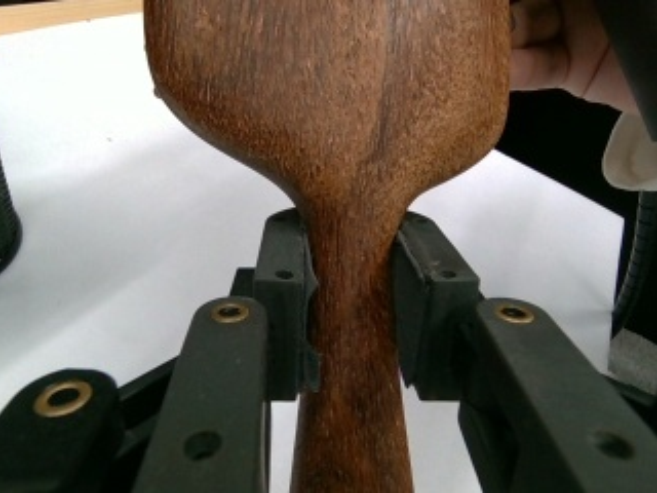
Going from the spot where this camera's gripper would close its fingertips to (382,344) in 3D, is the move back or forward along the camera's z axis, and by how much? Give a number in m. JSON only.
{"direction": "back", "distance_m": 0.025}

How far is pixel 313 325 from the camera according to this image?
9.1cm

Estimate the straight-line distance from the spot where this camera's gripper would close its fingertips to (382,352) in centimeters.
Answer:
2.9

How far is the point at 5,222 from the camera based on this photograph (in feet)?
0.665

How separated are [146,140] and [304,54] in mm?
253

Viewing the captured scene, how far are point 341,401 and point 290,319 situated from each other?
1.9 centimetres

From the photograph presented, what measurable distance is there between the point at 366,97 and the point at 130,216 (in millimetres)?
205

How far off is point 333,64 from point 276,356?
6.0 centimetres

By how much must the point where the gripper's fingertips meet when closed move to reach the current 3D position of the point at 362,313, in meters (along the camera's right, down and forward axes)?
(0.000, 0.006, -0.024)

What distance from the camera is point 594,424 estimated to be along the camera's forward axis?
51 millimetres

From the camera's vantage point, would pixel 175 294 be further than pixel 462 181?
No

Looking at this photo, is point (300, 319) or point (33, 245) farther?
point (33, 245)

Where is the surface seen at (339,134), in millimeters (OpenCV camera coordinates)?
(2, -24, 95)

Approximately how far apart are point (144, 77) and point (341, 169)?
336 mm

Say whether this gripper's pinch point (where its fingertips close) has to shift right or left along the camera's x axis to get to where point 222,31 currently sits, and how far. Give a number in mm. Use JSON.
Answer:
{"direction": "left", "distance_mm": 28}

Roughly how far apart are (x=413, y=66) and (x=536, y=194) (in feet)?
1.231

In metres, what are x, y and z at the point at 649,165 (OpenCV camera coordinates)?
(0.179, -0.045, 0.252)

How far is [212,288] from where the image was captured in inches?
9.45

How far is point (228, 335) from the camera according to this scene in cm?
6.7

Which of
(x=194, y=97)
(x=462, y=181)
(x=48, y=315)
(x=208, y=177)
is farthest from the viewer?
(x=462, y=181)

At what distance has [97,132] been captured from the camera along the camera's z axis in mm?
299

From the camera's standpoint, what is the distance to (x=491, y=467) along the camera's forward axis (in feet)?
0.218

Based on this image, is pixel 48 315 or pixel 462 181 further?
pixel 462 181

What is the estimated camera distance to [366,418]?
0.082 meters

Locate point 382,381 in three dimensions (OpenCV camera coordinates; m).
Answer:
(0.010, 0.026, 0.085)

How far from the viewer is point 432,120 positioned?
9.6 centimetres

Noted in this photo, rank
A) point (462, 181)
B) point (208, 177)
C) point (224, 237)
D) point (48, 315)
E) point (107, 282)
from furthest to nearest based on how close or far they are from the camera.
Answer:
1. point (462, 181)
2. point (208, 177)
3. point (224, 237)
4. point (107, 282)
5. point (48, 315)
